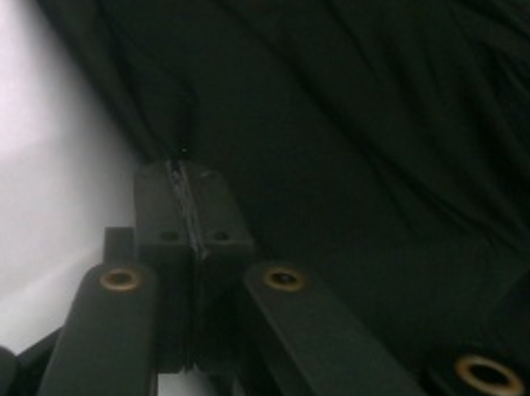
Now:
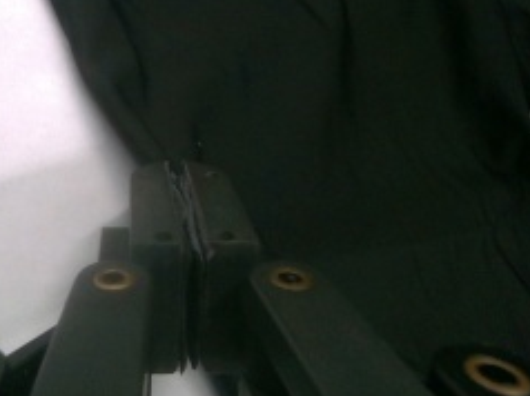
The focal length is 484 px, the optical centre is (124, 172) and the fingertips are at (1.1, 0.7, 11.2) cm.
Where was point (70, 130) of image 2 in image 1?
[55, 120]
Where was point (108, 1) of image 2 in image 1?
[96, 8]
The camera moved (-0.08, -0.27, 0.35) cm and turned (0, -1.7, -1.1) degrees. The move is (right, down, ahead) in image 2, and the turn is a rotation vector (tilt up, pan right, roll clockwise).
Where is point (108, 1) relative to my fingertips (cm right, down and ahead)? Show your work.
Same point in image 1: (96, 8)
Lens distortion: small
With the camera's turn undone = (96, 8) rotated by (0, 1.7, 1.1) degrees = (114, 8)
Disparity in y = 8 − 1 = 7 px, too small to triangulate
Estimated depth ≈ 12.7 cm
Right of the camera = (x − centre x) × depth / focal length = (108 − 124) × 12.7 / 484 = -0.4 cm
Down from the camera = (y − centre y) × depth / focal length = (1 − 172) × 12.7 / 484 = -4.5 cm
Offset = (right, down, depth) − fingertips = (-0.4, -4.5, 12.7) − (1.1, 0.7, 11.2) = (-1.5, -5.2, 1.5) cm
Would the fingertips close on that exact spot? no
